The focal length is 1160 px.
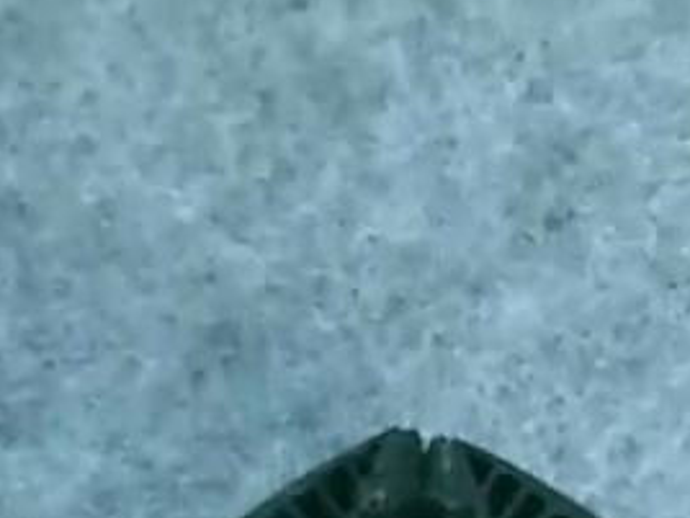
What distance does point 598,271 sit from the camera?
168 mm

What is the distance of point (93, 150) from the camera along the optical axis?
0.583 feet

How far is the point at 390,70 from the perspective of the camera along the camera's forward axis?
0.17 m

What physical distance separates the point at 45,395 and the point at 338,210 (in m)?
0.05

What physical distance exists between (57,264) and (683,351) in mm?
92

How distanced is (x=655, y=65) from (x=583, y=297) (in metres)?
0.04

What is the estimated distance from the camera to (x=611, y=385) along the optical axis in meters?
0.17

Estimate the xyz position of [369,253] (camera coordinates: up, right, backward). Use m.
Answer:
(0.001, 0.004, -0.173)

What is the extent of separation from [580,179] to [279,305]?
4.8 cm

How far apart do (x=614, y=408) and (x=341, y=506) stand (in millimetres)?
61

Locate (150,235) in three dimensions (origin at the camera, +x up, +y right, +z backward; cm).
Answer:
(0.3, -2.8, -17.6)

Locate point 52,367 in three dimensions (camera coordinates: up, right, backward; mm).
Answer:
(-16, -42, -177)

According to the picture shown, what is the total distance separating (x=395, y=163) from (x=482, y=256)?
0.063ft

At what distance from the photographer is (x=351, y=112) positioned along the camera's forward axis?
0.570ft

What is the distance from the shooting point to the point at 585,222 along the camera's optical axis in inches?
6.71

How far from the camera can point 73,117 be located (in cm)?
17.8

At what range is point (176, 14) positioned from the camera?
178 millimetres

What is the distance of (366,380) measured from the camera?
17.2 cm
